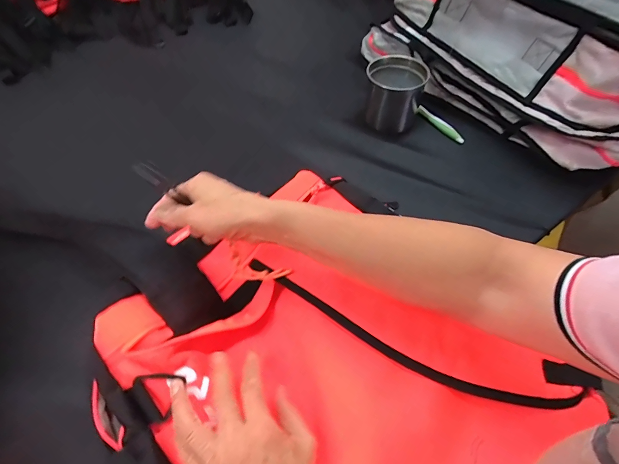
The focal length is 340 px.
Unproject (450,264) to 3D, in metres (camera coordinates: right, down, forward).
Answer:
(0.125, 0.029, 0.305)

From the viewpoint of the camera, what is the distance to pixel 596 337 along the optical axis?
0.739 ft

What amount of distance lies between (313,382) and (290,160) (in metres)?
0.39

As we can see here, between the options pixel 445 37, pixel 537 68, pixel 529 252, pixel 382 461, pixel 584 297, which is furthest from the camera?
pixel 445 37

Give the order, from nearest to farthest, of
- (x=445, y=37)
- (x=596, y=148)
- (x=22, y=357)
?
(x=22, y=357), (x=596, y=148), (x=445, y=37)

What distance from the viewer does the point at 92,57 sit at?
0.74 metres

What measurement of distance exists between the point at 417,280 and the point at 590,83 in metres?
0.45

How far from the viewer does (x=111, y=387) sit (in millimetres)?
305

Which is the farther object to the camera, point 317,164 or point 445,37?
point 445,37

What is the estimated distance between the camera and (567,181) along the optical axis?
1.796 ft

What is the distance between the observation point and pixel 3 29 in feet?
2.47

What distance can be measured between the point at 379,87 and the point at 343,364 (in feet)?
1.42

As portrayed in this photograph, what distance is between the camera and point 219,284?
428 mm

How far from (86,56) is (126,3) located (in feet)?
0.79

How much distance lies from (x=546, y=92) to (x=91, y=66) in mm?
857

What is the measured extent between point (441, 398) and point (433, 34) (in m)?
0.64

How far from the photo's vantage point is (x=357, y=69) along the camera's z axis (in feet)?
2.44

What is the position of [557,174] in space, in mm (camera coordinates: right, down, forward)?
(398, -92, 553)

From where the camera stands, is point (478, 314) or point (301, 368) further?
point (301, 368)

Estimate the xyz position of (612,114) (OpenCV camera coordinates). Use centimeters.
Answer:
(44.0, -17.0, 49.9)

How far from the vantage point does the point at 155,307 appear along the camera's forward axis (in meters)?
0.35

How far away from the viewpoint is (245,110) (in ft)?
2.14

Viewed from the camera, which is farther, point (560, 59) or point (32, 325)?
point (560, 59)
